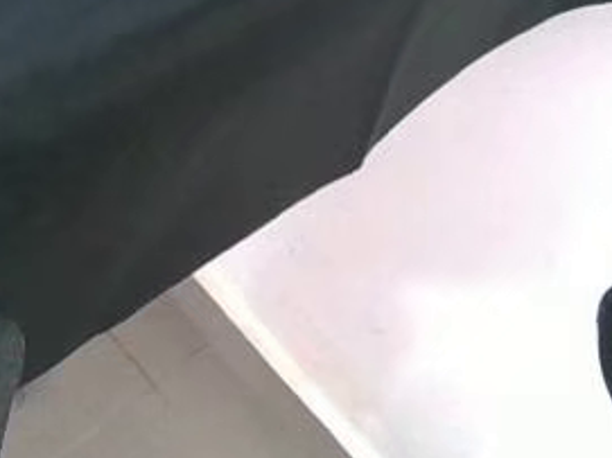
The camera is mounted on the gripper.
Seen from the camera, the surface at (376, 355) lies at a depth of 0.851 metres.
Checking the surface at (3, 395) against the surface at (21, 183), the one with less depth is the surface at (3, 395).
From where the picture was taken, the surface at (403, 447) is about 0.889 metres away.
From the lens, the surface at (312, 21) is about 0.253 metres away.
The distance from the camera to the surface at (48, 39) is 0.196 metres.
